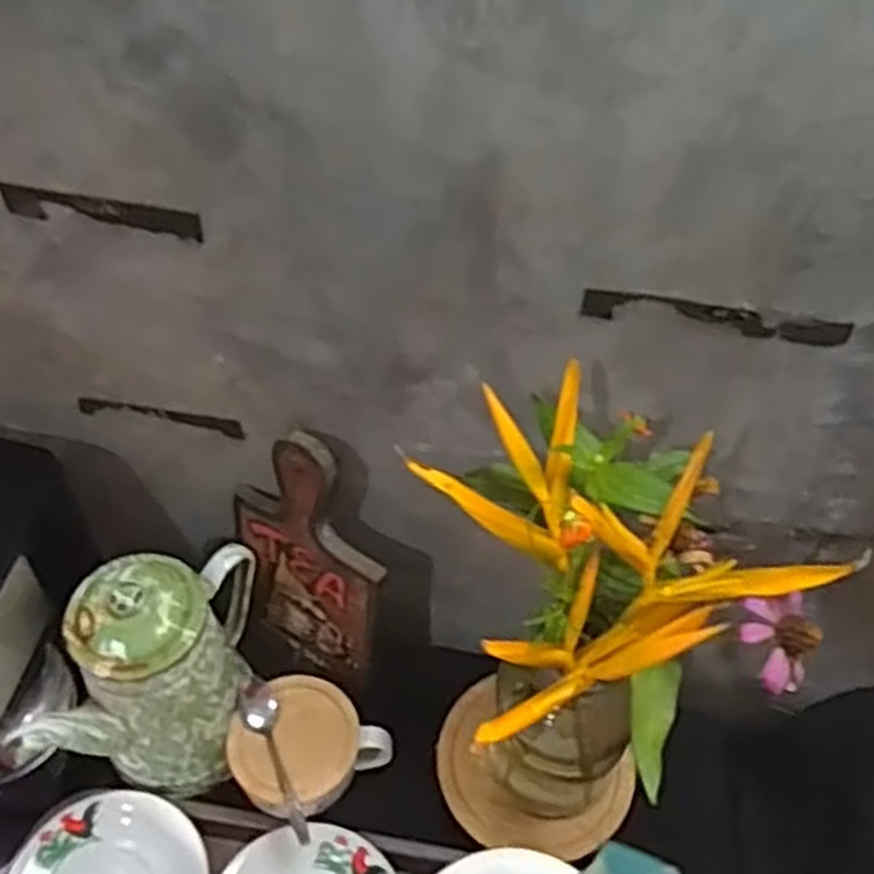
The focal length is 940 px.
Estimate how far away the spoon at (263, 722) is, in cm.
69.6
